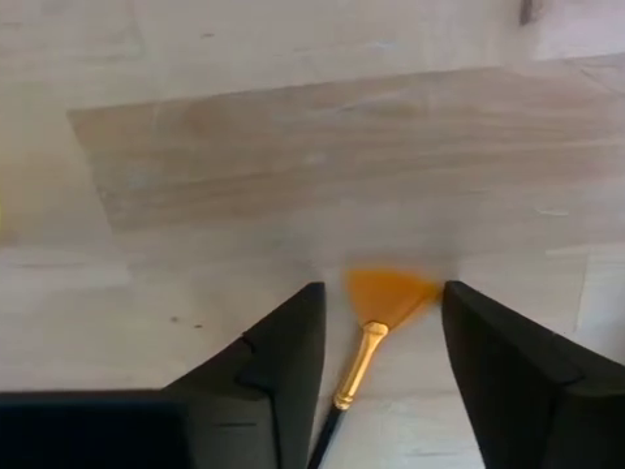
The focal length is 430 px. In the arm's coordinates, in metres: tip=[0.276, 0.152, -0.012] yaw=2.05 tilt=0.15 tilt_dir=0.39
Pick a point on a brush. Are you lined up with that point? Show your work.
Brush: at (369, 335)
Spot straight below the gripper: (394, 302)
Offset right in the image: about -0.007 m
Offset up in the image: about -0.009 m
Image right, in the arm's axes = (cos(yaw), sin(yaw)) = (cos(2.05), sin(2.05)) = (-0.461, 0.887)
Image up, in the arm's axes = (-sin(yaw), cos(yaw)) = (-0.887, -0.461)
Move = offset right * image right + offset up * image up = -0.007 * (-0.461, 0.887) + (-0.009) * (-0.887, -0.461) = (0.011, -0.002) m
New position = tip + move = (0.276, 0.152) + (0.011, -0.002) = (0.287, 0.150) m
Distance to move = sqrt(0.011^2 + (-0.002)^2) = 0.011 m
Lined up (within 0.02 m)? 0.011 < 0.02, so yes
